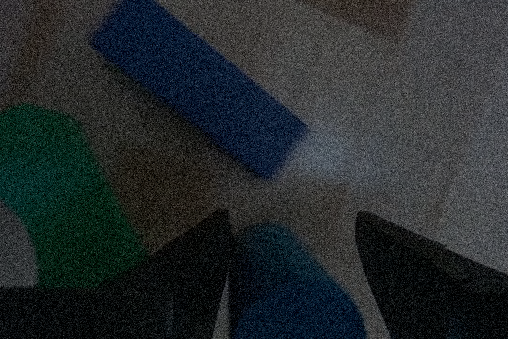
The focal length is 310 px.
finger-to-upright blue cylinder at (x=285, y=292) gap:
5 cm
